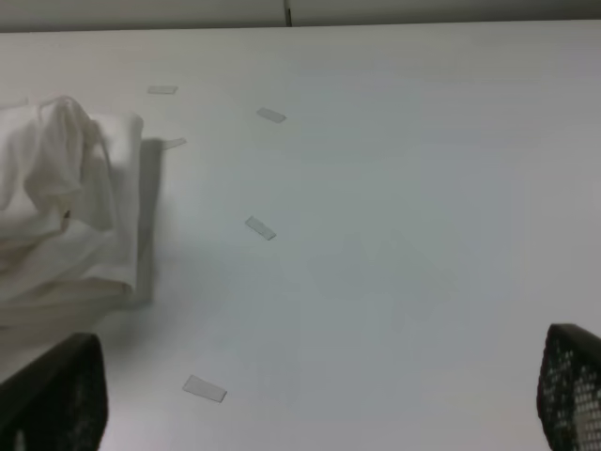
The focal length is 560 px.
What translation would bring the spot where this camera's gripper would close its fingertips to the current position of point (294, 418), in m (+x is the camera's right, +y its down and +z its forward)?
(-0.007, 0.087, 0.234)

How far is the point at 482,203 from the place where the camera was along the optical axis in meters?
0.456

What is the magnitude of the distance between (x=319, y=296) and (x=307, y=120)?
0.663ft

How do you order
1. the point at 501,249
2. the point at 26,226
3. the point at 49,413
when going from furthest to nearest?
1. the point at 501,249
2. the point at 26,226
3. the point at 49,413

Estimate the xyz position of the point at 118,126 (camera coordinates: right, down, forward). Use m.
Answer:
(-0.154, -0.088, 0.488)

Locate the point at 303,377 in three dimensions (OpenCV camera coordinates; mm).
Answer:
(3, 97, 372)

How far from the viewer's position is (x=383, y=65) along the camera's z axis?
0.593 metres

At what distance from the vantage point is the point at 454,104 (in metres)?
0.541

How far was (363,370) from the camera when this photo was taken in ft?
1.219

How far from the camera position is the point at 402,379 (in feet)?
1.197

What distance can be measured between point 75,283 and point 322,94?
1.000 feet

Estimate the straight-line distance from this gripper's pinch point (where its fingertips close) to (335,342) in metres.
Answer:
0.272

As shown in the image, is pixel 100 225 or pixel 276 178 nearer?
pixel 100 225

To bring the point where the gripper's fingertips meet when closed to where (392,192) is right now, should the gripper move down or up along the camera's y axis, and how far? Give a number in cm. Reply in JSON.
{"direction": "up", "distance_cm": 6.2}

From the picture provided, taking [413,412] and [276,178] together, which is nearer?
[413,412]

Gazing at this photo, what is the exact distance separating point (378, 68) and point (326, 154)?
140 millimetres

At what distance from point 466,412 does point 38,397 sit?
0.304 m

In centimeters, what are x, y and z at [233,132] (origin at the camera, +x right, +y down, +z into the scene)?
(-6.2, -9.2, 54.0)

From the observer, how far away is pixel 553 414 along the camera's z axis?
11.4 centimetres

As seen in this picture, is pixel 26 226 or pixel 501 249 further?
pixel 501 249

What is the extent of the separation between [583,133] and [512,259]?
16.0 centimetres

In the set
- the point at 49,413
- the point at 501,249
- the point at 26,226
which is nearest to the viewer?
the point at 49,413

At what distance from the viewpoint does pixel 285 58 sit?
0.616 metres

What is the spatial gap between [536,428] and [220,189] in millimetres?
302

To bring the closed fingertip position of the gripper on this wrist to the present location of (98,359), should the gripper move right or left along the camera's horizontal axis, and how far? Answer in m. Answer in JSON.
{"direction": "left", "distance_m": 0.046}

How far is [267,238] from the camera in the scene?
450mm

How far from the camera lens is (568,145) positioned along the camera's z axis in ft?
1.606
